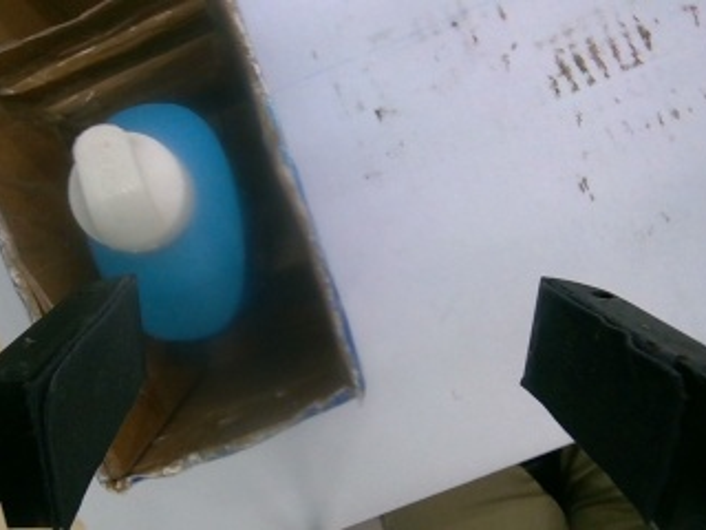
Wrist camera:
Side to side, the width of the white screw cap is about 1.3 in.
In camera coordinates, the white screw cap has a depth of 5.3 in.
